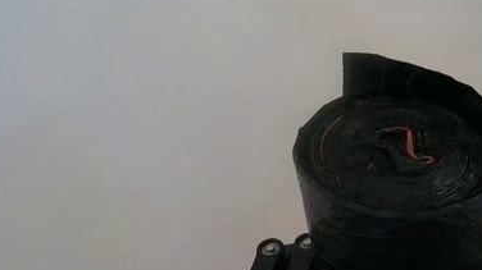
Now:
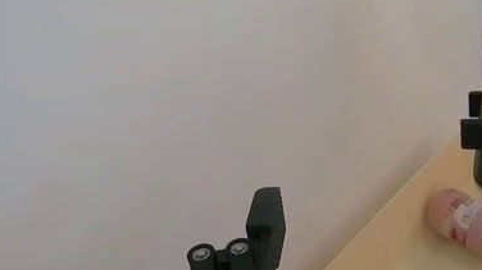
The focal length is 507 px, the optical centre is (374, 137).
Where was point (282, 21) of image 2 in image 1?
[305, 22]
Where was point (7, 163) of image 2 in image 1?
[68, 159]
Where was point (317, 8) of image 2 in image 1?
[337, 9]
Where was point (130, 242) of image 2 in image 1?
[175, 231]
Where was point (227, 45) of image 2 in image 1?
[255, 47]
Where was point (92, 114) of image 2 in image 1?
[139, 114]
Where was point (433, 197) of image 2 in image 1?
hidden
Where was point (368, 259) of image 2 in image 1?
hidden
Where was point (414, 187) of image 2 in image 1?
hidden
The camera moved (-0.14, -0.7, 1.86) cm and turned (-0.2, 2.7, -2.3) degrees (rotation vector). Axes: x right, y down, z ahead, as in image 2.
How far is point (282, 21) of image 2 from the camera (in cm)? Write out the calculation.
In image 1: (305, 22)
Lens distortion: small
Corrected for the turn = (305, 22) rotated by (0.2, -2.7, 2.3) degrees = (285, 16)
Shift in y = 16 - 21 = -5 px, too small to triangulate
Depth ~ 32.5 cm
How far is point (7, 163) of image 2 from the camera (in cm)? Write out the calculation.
In image 1: (68, 159)
Lens distortion: too large to triangulate
Depth ~ 20.1 cm
